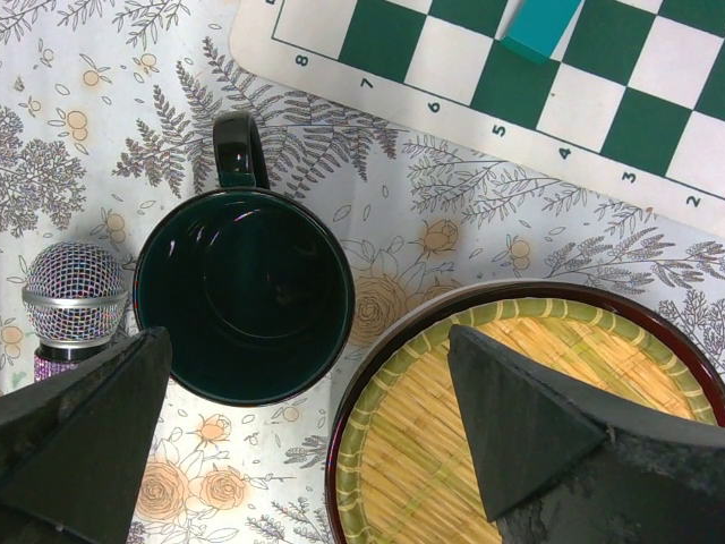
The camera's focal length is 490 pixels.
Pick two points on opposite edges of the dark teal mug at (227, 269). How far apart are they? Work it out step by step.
Physical span ≈ 8.8 cm
Opposite edges: (182, 204), (309, 387)
Span in pixels = √((309 − 182)² + (387 − 204)²) = 223 px
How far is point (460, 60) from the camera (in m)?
0.257
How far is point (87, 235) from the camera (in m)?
0.280
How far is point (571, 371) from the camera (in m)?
0.230
